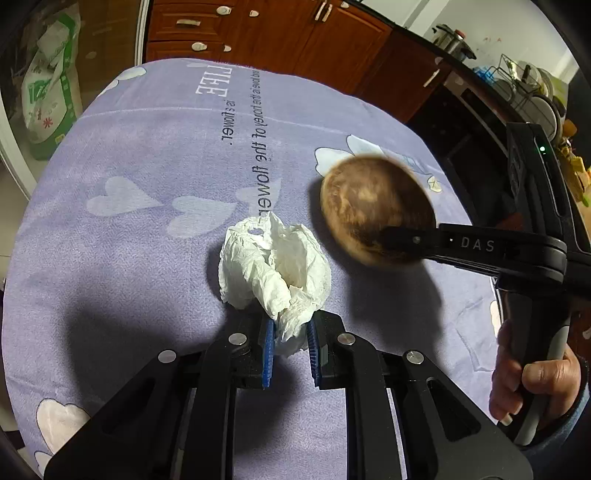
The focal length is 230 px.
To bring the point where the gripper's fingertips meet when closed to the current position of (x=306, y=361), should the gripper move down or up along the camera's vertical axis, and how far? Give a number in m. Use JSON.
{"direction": "down", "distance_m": 0.040}

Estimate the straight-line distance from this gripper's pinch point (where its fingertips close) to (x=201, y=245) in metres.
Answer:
0.063

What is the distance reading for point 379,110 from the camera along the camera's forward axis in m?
0.370

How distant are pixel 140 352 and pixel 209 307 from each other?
0.166 feet

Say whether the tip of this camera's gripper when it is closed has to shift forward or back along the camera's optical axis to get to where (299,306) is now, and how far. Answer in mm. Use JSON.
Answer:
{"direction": "back", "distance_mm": 36}

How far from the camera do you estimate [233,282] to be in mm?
114

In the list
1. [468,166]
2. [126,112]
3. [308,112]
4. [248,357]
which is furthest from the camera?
[468,166]

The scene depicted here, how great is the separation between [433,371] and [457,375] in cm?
19.8

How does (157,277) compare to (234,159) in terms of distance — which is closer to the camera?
(157,277)

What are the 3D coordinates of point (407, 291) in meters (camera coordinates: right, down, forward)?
(0.108, 0.047, 0.182)

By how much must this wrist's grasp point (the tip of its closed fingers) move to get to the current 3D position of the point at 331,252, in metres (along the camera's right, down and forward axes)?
(0.033, -0.025, 0.040)

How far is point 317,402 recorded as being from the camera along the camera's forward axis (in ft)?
0.374

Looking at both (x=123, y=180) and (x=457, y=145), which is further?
(x=457, y=145)

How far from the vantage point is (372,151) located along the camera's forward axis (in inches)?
10.56

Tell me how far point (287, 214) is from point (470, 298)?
261 mm

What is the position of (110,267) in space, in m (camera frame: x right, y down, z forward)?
(-0.109, 0.017, 0.107)

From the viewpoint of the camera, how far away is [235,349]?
69 millimetres

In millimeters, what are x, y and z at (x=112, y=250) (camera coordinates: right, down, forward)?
(-112, 6, 112)

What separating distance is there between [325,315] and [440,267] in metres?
0.202

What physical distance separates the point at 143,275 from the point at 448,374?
10.90 inches

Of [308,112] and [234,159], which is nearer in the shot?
[234,159]

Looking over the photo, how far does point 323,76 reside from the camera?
1063 millimetres

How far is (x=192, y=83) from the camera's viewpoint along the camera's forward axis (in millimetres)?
216

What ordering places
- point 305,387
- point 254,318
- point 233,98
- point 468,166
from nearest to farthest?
point 254,318, point 305,387, point 233,98, point 468,166

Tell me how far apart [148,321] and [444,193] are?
41.8cm

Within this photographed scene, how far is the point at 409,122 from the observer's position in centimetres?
82.6

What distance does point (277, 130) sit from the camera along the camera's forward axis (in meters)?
0.217
